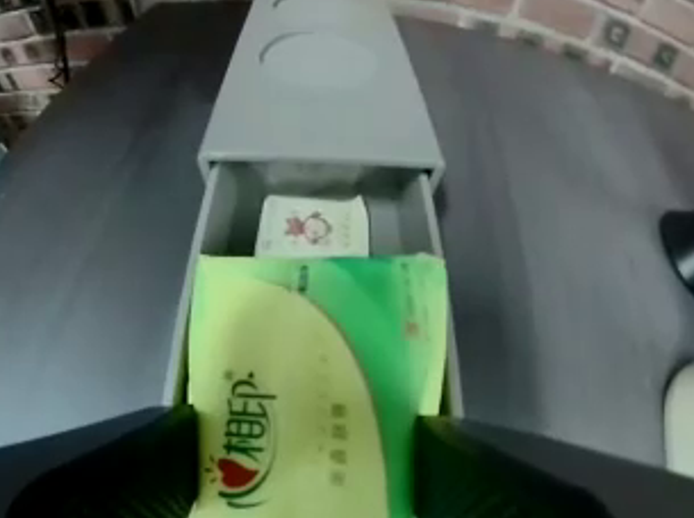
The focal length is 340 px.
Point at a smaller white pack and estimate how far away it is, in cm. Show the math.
Location: (312, 228)
Edge pixels: (260, 227), (367, 227)
Size in the image = 367 - 260 = 107 px
True size ≈ 5.9 cm
Depth = focal length * true size / size in the image = 340 * 5.9 / 107 = 18.7 cm
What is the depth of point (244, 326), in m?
0.103
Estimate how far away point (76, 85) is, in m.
0.322
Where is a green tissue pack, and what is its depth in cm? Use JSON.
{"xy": [308, 441], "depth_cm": 9.3}
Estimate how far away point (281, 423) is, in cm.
9.5
